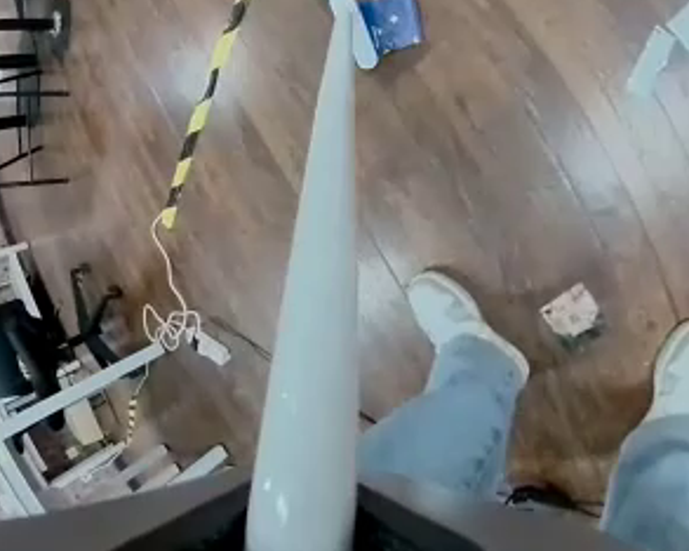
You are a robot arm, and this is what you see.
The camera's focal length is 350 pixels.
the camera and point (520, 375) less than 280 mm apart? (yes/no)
no
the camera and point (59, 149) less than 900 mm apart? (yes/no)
no
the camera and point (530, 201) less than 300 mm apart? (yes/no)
no
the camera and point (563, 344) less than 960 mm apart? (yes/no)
yes
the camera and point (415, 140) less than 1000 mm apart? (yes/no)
yes
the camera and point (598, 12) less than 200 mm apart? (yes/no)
no
